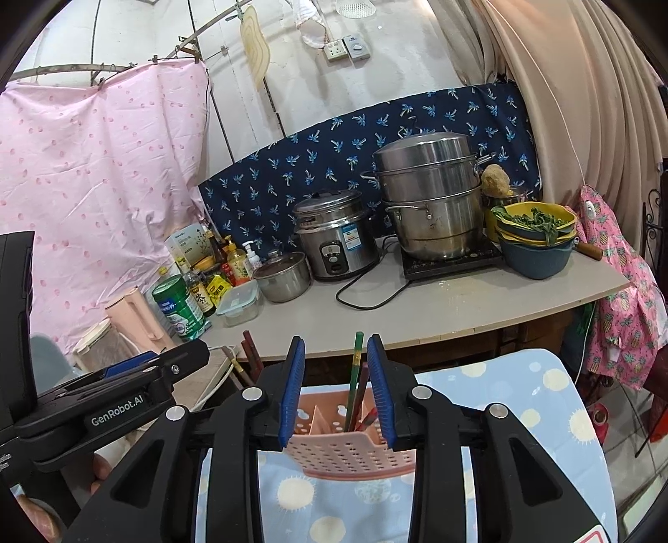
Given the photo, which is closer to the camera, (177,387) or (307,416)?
(307,416)

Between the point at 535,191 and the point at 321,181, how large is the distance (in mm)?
827

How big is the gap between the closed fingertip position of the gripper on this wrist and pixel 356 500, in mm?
304

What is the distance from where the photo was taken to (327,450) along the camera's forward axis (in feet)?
0.85

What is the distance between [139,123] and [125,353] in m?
0.87

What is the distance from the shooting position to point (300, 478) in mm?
319

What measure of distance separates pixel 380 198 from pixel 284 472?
0.93 metres

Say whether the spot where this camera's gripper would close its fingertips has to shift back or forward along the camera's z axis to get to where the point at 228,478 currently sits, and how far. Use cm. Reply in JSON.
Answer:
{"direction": "back", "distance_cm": 8.5}

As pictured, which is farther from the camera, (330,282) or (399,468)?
(330,282)

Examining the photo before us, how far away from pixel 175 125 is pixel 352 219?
0.90m

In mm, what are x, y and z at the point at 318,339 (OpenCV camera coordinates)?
(-41, 138, 597)

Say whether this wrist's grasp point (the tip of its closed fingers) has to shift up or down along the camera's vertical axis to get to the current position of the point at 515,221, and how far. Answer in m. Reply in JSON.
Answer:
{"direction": "up", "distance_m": 0.175}

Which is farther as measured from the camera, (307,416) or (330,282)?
(330,282)

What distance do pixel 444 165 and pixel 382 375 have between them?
0.58 meters

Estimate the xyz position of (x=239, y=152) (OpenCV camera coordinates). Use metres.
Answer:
(-0.455, -0.606, 1.055)

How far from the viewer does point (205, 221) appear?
1141 mm

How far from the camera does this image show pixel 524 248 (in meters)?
0.48

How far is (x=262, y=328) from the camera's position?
723mm

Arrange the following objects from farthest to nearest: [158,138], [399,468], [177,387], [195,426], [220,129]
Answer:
[220,129] → [158,138] → [177,387] → [399,468] → [195,426]

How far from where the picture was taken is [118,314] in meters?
0.51

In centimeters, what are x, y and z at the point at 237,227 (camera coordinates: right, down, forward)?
(-46.9, -25.6, 115.3)

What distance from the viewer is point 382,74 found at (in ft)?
2.65

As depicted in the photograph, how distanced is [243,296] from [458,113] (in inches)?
39.96

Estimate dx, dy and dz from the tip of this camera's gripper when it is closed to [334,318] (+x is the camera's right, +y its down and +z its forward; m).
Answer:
(-0.004, 0.061, 0.530)

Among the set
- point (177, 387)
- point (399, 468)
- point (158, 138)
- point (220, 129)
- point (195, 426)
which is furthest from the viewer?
point (220, 129)

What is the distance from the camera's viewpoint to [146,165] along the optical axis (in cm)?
74.6

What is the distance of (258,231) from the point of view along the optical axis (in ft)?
3.82
